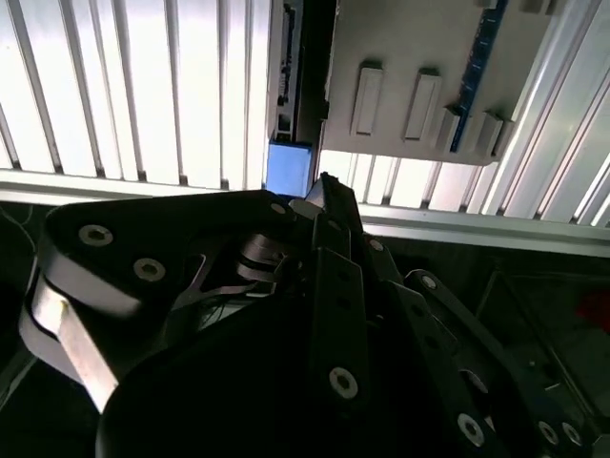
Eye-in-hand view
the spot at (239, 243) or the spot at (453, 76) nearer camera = The spot at (239, 243).
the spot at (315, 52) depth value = 0.16 m.
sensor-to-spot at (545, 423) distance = 0.09 m.
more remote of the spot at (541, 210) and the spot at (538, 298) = The spot at (538, 298).
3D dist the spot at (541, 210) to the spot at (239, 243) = 0.37 m.
